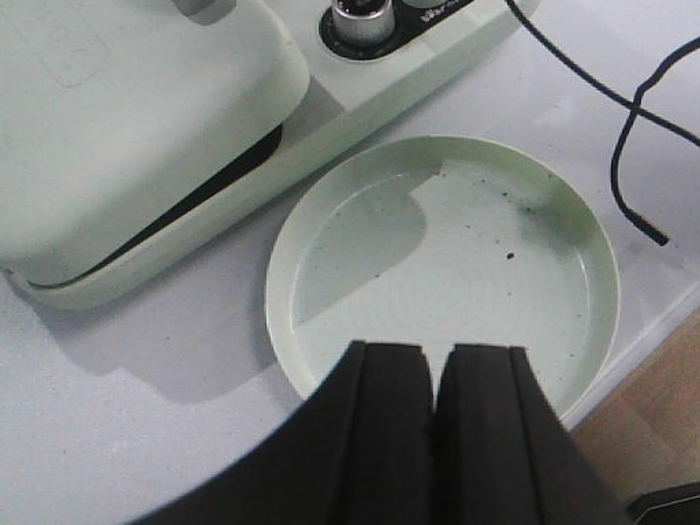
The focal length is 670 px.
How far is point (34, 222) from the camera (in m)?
0.278
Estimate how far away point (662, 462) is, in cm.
106.5
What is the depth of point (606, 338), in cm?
34.3
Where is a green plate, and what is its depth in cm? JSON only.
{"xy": [435, 242], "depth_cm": 38.0}
